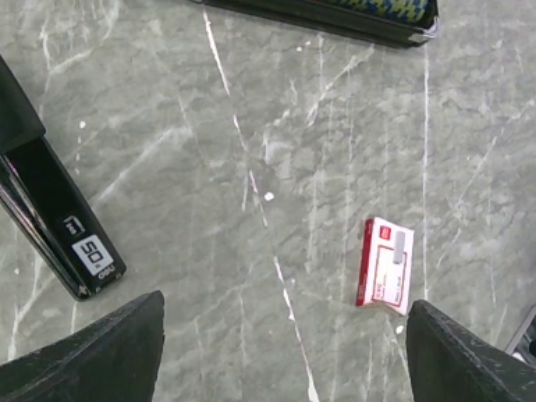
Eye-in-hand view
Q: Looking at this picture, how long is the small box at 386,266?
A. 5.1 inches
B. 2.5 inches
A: B
